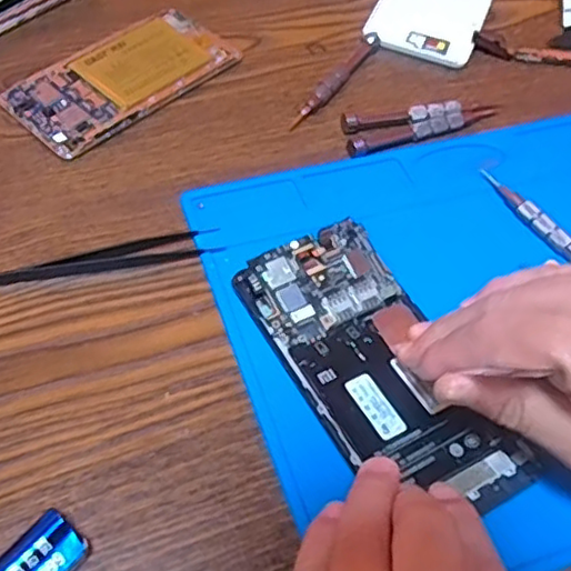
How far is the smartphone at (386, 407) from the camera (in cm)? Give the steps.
Opposite edges: (282, 244), (485, 513)
Actual span across the view: about 15.2 cm
Span in the image = sqrt((485 - 282)^2 + (513 - 244)^2) = 337 px
Focal length: about 680 px
Depth = focal length * actual span / span in the image = 680 * 15.2 / 337 = 30.7 cm
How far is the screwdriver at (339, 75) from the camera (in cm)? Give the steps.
Opposite edges: (377, 35), (289, 130)
Actual span across the view: about 8.1 cm
Span in the image = sqrt((377 - 289)^2 + (130 - 35)^2) = 129 px
Depth = focal length * actual span / span in the image = 680 * 8.1 / 129 = 42.7 cm
